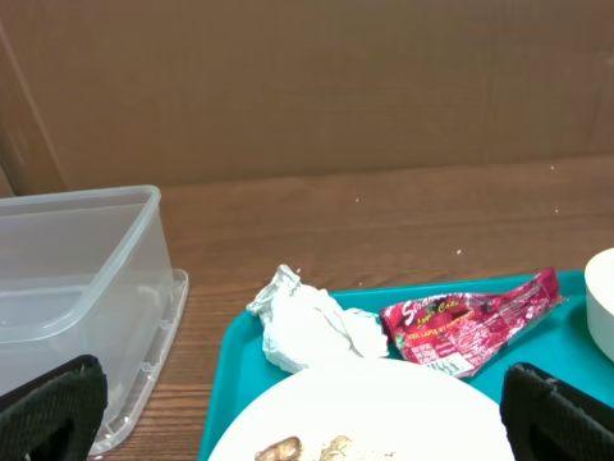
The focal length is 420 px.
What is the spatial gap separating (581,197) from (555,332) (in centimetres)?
24.9

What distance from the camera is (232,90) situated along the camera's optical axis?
569 mm

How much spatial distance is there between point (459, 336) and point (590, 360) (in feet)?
0.290

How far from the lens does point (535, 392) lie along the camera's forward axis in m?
0.082

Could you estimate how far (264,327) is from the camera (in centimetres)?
33.4

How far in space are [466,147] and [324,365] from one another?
433 mm

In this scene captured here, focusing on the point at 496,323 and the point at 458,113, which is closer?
the point at 496,323

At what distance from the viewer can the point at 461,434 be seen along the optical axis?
235mm

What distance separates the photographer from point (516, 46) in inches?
20.38

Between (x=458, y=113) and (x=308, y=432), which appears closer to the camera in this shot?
(x=308, y=432)

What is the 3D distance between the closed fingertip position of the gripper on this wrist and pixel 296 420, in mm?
178

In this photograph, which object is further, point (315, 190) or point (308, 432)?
point (315, 190)

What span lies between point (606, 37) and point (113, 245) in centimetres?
61.5

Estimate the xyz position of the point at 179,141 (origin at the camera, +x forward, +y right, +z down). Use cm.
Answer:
(61.2, -18.8, -13.1)

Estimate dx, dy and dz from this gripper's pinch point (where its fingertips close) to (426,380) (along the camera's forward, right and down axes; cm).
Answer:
(16.3, 7.6, 6.0)

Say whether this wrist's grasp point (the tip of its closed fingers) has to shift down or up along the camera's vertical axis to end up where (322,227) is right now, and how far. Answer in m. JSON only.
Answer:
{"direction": "up", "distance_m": 0.038}

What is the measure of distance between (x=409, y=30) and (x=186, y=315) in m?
0.427

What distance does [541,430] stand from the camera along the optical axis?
81mm

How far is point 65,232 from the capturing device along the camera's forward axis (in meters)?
0.387

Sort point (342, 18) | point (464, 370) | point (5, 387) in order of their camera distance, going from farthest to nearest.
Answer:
1. point (342, 18)
2. point (464, 370)
3. point (5, 387)

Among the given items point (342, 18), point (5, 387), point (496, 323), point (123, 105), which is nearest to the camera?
point (5, 387)

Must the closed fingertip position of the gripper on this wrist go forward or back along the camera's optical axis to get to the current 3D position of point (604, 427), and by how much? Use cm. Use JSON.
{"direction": "back", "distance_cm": 3.0}

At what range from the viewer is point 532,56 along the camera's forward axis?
1.711 feet

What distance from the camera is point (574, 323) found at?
31.6cm

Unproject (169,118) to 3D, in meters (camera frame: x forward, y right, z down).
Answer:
(0.596, -0.198, -0.161)

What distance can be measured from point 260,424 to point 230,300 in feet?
0.508

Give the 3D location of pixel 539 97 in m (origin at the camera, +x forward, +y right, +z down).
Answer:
(0.546, 0.307, -0.175)
